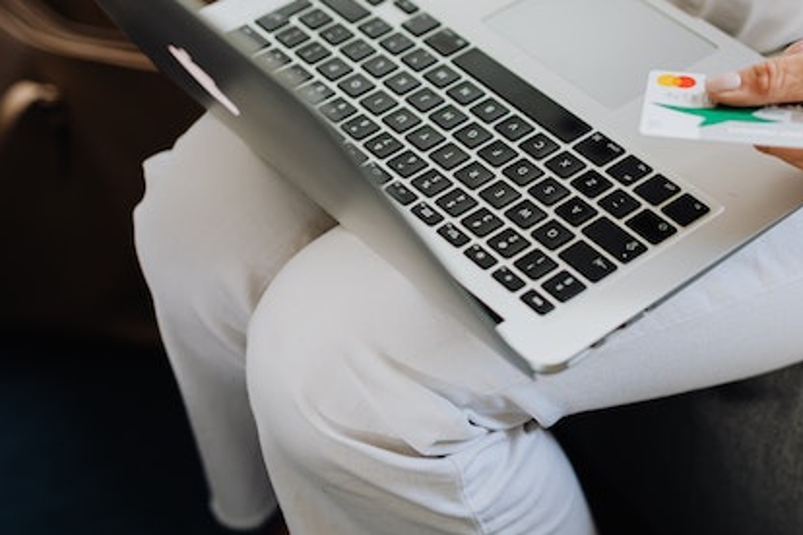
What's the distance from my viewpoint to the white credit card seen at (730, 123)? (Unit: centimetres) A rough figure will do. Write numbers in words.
Eighty-nine centimetres
